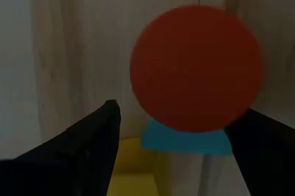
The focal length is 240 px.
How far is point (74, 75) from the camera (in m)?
0.126
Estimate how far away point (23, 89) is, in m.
0.133
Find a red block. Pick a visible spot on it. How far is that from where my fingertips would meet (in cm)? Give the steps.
Where the fingertips would meet: at (177, 114), depth: about 11.0 cm
Red block: at (196, 69), depth: about 5.3 cm
Ahead = object depth - fingertip depth = 5.3 - 11.0 = -5.7 cm
Right of the fingertips: about -0.1 cm
Down from the fingertips: about -2.0 cm
Straight-line distance = sqrt(ahead^2 + right^2 + down^2) = sqrt((-5.7)^2 + (-0.1)^2 + (-2.0)^2) = 6.0 cm
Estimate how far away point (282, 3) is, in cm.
10.3
